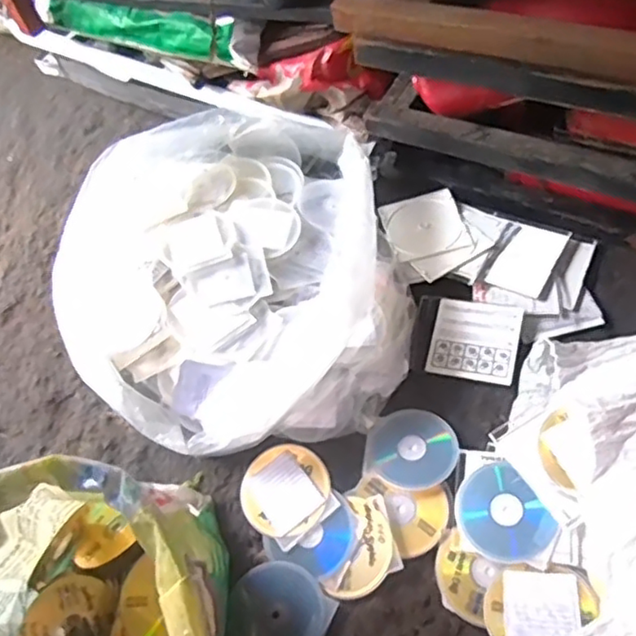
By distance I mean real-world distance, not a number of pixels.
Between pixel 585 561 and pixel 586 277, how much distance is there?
423mm

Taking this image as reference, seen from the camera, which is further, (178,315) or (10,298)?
(10,298)

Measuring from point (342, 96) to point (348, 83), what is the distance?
2.3 cm

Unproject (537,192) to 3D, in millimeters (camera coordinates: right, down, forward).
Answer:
(351, -201, 1005)

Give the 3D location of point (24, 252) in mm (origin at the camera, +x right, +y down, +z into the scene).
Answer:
(-530, -118, 1125)

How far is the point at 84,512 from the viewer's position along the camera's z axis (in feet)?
2.538

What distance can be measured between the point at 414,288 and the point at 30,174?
2.655 feet

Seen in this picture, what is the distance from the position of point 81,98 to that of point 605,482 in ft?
4.021

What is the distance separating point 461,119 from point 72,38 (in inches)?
31.44

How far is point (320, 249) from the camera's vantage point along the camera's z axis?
38.74 inches

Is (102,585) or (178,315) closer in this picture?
(102,585)

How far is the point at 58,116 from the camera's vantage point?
131.7 centimetres

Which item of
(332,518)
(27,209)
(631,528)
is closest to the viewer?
(631,528)

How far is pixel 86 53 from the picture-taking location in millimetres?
1239

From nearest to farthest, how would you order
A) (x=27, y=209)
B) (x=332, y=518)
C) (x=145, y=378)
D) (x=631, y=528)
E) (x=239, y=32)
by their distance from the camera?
(x=631, y=528) → (x=332, y=518) → (x=145, y=378) → (x=239, y=32) → (x=27, y=209)

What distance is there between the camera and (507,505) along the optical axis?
2.516 ft

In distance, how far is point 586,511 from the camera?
2.365ft

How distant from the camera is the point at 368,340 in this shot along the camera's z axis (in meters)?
0.901

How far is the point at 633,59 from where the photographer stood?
0.692 meters

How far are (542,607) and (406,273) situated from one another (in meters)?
0.501

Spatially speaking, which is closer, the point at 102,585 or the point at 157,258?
the point at 102,585

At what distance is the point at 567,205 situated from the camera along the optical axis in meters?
0.987

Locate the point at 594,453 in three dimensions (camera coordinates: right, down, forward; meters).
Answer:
(0.315, 0.155, 0.723)
